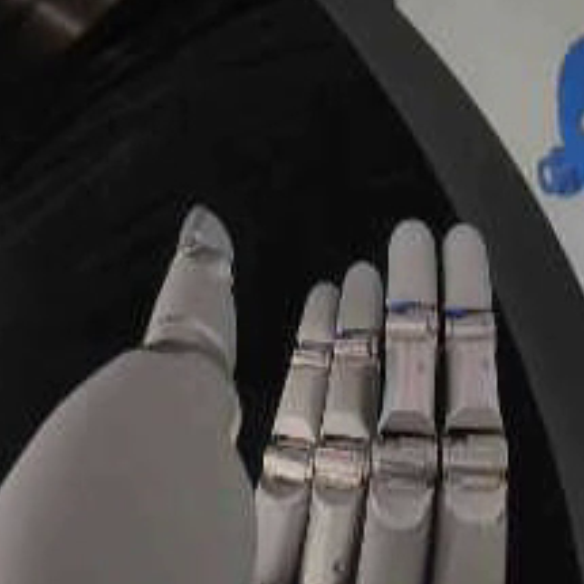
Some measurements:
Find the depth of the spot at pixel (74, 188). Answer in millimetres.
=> 1033
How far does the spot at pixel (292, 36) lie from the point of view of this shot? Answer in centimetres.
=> 103.8
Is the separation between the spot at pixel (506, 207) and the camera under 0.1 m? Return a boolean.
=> false
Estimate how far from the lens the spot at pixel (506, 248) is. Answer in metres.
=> 0.280
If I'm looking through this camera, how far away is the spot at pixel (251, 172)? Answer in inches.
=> 34.6
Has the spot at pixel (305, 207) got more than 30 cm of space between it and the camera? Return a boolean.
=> true
